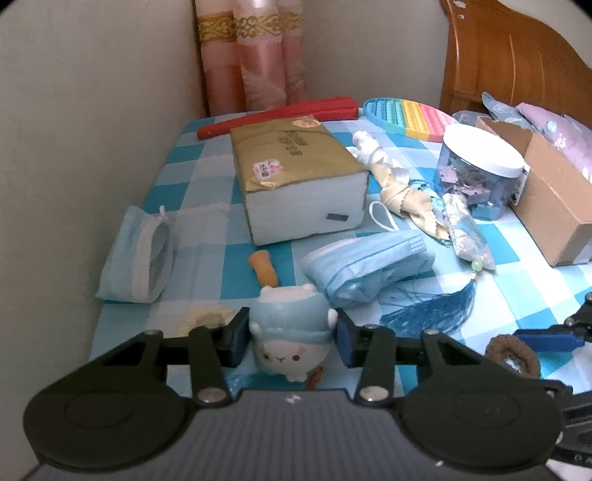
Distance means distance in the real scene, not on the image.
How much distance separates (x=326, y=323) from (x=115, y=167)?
0.784ft

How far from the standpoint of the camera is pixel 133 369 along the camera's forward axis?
61 millimetres

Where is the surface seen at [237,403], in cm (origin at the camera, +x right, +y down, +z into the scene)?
(-1.2, 3.4, 5.2)

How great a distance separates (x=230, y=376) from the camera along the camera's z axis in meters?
0.15

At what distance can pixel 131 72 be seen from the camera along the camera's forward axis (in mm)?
224

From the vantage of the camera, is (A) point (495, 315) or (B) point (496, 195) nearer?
(A) point (495, 315)

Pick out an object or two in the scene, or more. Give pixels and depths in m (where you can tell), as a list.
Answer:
- gold-topped tissue pack (296, 177): 0.186 m
- open cardboard box (555, 199)
- blue checked tablecloth (207, 236): 0.233 m
- blue tassel (439, 312): 0.170 m
- clip jar (481, 166): 0.206 m
- cream cloth (392, 184): 0.238 m

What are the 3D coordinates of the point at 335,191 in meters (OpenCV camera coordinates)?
(0.030, -0.041, 0.199)

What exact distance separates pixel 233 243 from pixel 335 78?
1.05 meters

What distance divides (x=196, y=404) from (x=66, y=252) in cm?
17.3

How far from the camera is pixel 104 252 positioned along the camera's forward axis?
0.20m

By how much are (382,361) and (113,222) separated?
24.7 centimetres

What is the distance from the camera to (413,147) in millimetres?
354

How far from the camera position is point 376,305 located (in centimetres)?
17.9

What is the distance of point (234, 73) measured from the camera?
510 mm

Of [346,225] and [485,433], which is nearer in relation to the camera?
[485,433]

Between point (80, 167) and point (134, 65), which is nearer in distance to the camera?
point (80, 167)

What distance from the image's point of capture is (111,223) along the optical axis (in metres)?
0.21
